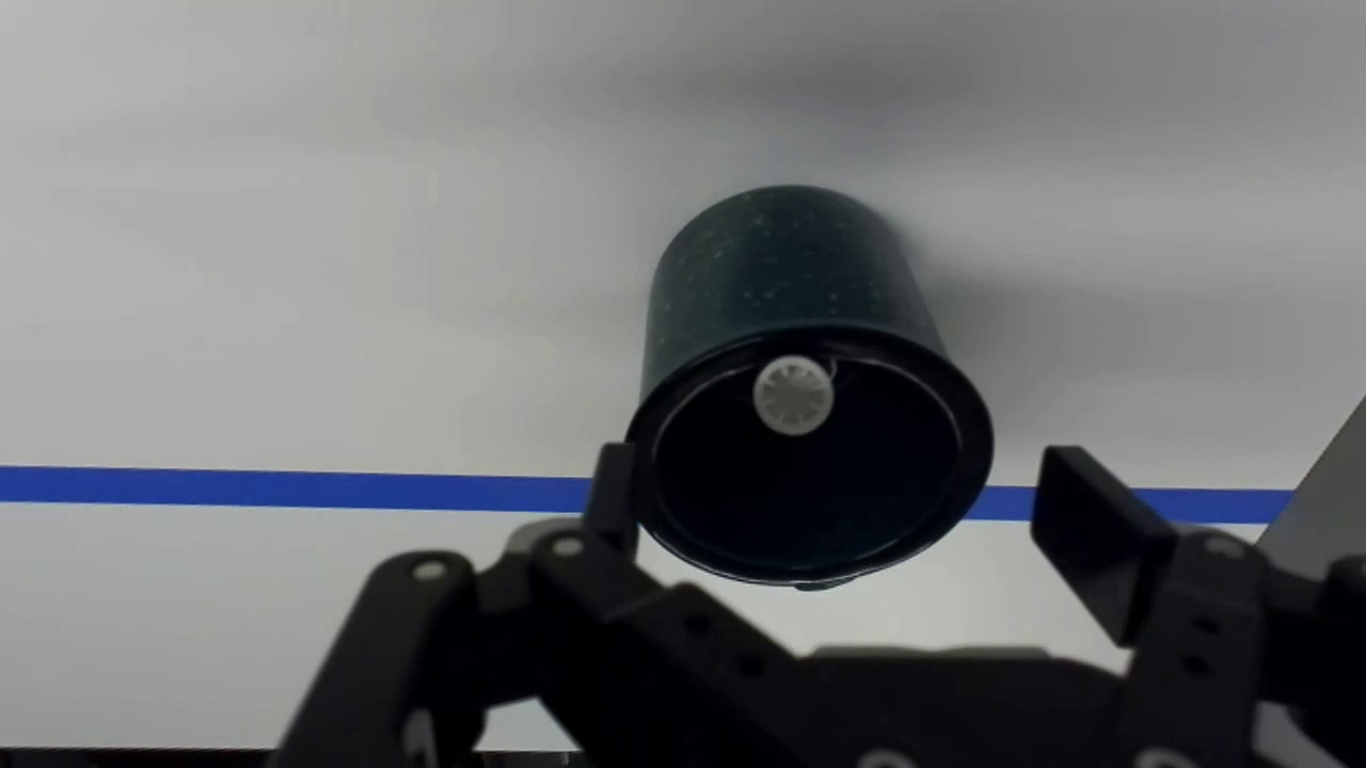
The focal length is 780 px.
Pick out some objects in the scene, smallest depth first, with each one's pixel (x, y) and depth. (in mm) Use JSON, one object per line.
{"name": "white plastic cap", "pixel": [794, 395], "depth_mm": 186}
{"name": "dark green mug", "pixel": [804, 418], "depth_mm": 186}

